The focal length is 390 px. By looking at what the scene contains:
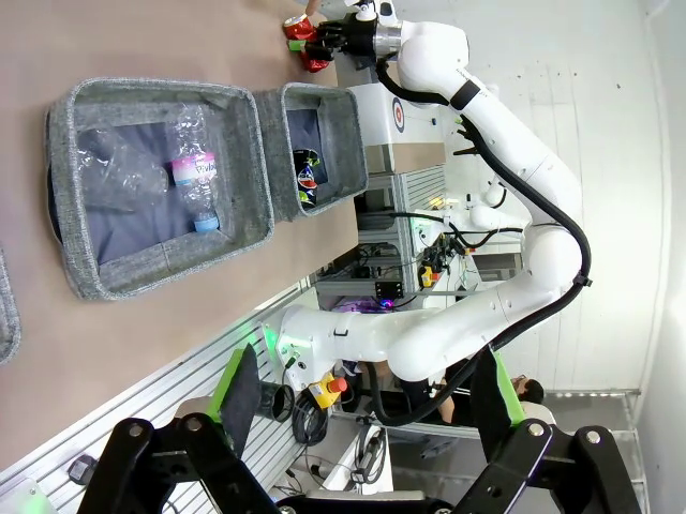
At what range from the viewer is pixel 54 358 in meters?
0.324

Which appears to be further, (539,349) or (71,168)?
(539,349)

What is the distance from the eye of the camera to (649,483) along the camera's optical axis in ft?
6.706

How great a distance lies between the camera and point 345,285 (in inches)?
85.21

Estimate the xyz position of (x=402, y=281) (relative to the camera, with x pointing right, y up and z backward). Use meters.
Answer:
(0.299, -0.091, -2.096)

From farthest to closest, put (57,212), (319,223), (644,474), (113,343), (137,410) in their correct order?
(644,474) → (319,223) → (137,410) → (113,343) → (57,212)

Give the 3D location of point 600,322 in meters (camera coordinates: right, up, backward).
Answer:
(2.304, -0.532, -2.998)

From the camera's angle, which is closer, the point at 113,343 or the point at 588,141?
the point at 113,343

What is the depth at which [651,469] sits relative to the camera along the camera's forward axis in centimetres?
213.6

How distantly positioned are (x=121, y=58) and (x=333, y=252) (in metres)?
0.604

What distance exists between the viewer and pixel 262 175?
53.1cm

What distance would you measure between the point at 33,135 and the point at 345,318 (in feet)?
2.359

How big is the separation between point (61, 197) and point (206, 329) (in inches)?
11.56

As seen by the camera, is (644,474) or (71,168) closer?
(71,168)

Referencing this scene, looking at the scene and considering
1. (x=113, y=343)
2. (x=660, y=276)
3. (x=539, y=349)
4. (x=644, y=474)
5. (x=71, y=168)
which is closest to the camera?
(x=71, y=168)

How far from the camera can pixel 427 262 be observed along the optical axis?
202.6 cm

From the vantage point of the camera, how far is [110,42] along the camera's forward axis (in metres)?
0.364

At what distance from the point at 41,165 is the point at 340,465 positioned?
967 millimetres

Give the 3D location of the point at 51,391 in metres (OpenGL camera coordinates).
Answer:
(-0.318, -0.137, -0.317)

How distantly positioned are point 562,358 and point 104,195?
3.831 m

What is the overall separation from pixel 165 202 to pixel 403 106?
1.702 metres

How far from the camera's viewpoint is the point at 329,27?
69.2 cm

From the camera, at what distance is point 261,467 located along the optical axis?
2.758 ft
